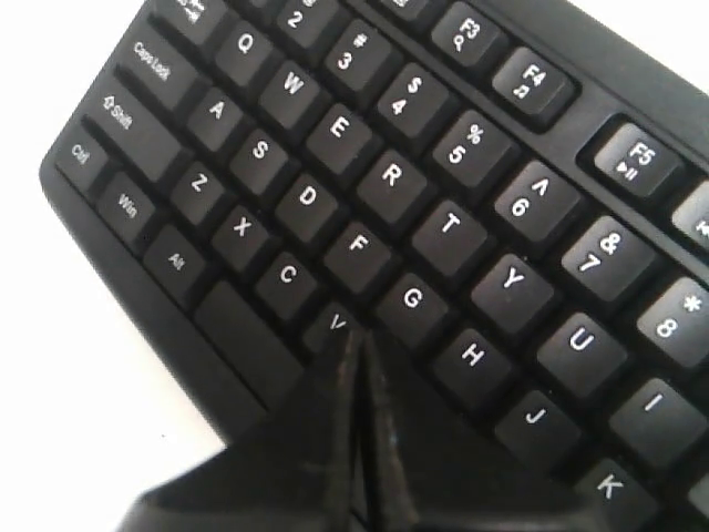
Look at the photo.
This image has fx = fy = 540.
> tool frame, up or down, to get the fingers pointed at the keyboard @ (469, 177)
up
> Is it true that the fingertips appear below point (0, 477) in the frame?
no
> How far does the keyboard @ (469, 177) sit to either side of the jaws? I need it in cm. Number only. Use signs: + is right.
+2.6
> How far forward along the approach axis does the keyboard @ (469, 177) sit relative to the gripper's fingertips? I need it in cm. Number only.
2.7
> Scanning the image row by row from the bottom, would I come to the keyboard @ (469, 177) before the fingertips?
no
